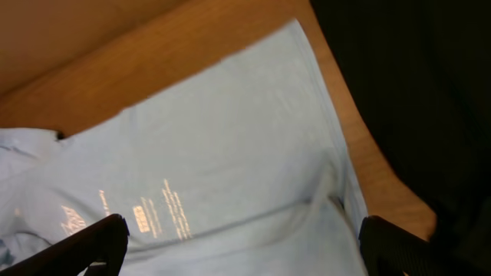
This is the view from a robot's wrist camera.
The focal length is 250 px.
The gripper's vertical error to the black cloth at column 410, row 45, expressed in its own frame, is 4.8 centimeters up.
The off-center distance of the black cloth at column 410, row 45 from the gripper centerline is 19.8 centimeters to the right.
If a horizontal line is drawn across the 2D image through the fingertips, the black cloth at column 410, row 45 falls above it.
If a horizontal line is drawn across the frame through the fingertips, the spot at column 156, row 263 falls below it.
